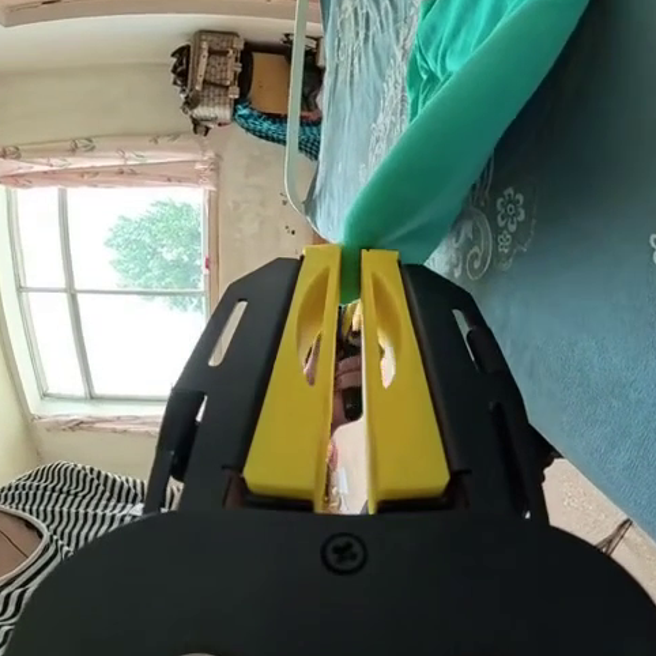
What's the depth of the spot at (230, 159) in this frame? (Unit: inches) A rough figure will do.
122 in.
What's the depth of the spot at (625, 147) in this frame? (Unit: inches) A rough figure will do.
7 in.
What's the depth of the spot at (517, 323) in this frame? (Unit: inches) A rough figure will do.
12 in.
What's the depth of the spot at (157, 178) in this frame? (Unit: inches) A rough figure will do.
118 in.
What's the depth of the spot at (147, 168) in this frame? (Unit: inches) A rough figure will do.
117 in.
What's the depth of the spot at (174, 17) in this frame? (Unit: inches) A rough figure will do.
66 in.
